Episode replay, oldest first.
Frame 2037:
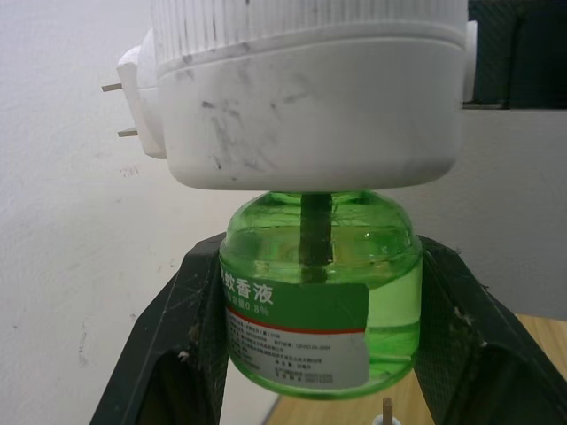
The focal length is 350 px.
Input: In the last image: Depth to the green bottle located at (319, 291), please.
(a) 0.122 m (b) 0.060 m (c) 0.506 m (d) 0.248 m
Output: (b)
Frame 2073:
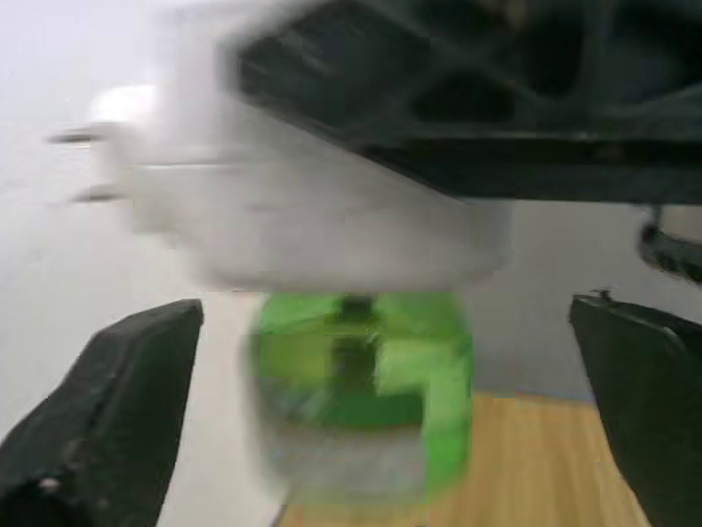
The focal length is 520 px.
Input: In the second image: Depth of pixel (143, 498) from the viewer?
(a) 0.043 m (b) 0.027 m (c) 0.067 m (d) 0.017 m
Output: (c)
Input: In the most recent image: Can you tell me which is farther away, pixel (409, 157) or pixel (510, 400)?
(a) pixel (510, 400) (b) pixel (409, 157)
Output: (a)
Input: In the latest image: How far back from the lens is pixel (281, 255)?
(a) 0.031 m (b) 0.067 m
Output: (b)
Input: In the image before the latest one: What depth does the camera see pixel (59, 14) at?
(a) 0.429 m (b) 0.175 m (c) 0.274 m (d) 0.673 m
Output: (b)
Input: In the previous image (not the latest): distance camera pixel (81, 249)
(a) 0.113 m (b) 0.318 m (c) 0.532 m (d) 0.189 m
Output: (d)
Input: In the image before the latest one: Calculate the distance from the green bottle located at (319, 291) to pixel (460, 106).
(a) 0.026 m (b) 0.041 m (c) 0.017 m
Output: (b)
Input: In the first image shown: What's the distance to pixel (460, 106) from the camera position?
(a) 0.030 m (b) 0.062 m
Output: (b)
